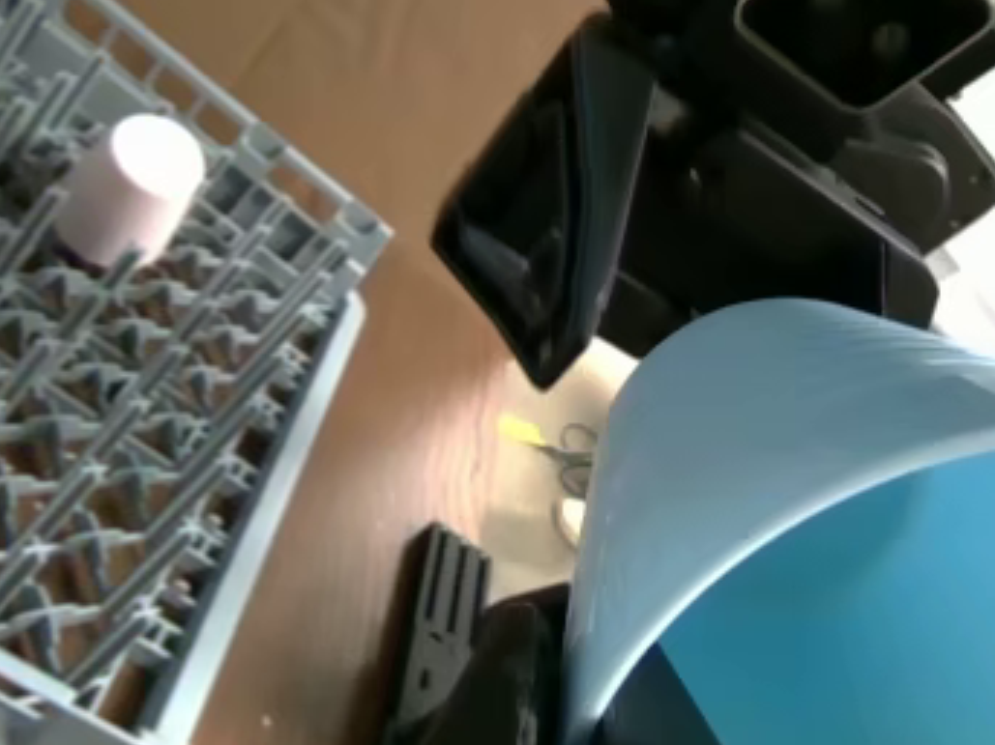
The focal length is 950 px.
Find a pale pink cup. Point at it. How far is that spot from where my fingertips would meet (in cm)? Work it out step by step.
Where the fingertips would meet: at (560, 653), depth: about 9.5 cm
Pale pink cup: at (131, 189), depth: about 55.2 cm
Ahead = object depth - fingertip depth = 55.2 - 9.5 = 45.7 cm
Right of the fingertips: about -25.7 cm
Down from the fingertips: about -11.0 cm
Straight-line distance = sqrt(ahead^2 + right^2 + down^2) = sqrt(45.7^2 + (-25.7)^2 + (-11.0)^2) = 53.6 cm
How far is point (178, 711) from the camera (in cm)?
46.2
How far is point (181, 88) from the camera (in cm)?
72.3
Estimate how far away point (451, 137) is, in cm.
93.6
